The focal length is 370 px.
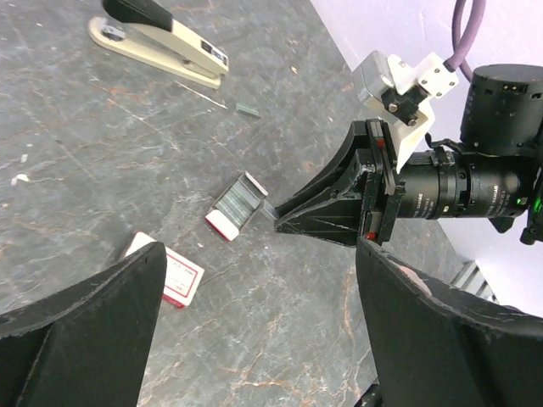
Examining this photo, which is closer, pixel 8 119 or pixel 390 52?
pixel 8 119

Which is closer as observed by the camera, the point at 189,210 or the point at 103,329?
the point at 103,329

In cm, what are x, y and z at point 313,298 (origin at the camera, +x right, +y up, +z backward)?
(4.7, -10.7, -41.7)

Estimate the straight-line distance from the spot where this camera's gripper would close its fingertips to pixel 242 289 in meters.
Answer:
0.227

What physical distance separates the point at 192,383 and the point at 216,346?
3.7 cm

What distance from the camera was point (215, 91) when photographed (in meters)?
0.454

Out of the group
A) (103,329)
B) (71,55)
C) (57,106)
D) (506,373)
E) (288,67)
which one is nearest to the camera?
(506,373)

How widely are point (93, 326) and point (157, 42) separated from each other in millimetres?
396

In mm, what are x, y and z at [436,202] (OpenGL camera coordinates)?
(132, 1, -294)

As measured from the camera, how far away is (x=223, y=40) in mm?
504

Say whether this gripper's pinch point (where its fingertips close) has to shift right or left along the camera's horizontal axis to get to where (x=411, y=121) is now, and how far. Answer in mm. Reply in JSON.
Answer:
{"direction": "right", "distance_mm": 97}

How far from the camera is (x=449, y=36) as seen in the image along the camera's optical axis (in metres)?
0.612

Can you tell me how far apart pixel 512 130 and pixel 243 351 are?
285 mm

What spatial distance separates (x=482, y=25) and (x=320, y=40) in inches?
10.27

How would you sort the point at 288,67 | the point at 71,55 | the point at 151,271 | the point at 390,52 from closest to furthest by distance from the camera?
the point at 151,271 → the point at 71,55 → the point at 288,67 → the point at 390,52

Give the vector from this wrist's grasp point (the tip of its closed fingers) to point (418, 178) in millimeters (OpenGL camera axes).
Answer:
(120, 39, -141)

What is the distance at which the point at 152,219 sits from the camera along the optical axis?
33.7 centimetres

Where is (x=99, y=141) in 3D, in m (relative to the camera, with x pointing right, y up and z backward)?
(-0.159, 0.058, -0.336)

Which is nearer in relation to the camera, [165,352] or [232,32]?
[165,352]

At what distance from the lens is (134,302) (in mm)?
110

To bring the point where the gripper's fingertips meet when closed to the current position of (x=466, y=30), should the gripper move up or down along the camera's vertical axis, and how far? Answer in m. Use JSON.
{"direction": "up", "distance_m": 0.121}

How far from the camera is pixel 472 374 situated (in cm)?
6.8

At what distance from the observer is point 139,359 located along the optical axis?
115 mm

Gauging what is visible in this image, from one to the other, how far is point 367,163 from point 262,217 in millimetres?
175

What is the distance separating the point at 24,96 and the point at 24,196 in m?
0.094

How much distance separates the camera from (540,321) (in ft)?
0.236

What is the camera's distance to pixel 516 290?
65.6cm
